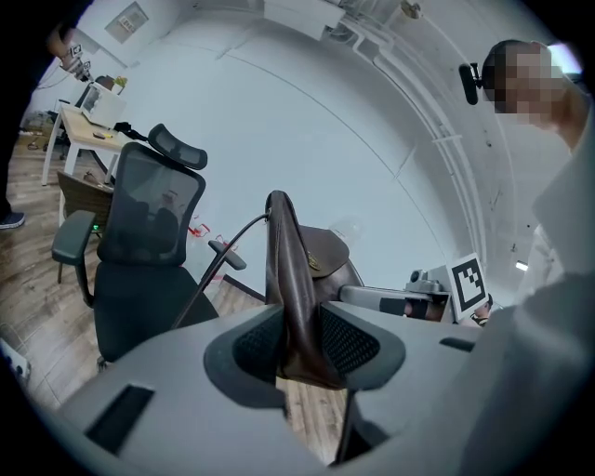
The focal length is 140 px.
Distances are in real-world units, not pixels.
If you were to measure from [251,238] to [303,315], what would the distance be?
4.142 feet

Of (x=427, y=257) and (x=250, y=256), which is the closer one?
(x=250, y=256)

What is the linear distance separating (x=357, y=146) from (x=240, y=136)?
118.6cm

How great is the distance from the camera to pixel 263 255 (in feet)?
4.459

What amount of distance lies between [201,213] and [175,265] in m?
0.653

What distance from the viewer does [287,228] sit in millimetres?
123

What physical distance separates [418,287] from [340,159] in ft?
4.759

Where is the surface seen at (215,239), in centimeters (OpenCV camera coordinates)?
(-70.1, 2.8, 107.7)

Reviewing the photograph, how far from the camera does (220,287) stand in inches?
49.01

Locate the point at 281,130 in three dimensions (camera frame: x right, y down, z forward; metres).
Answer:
(-0.166, -1.001, 1.141)

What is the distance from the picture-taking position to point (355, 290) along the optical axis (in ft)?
0.482

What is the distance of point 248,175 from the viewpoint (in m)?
1.175

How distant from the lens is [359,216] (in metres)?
1.449

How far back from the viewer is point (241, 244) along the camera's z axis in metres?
1.238

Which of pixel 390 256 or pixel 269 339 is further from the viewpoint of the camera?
pixel 390 256

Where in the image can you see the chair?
[139,260]

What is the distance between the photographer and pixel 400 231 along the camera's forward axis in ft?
5.218

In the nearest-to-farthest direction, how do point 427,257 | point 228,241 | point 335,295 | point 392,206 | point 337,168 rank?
point 335,295, point 228,241, point 337,168, point 392,206, point 427,257
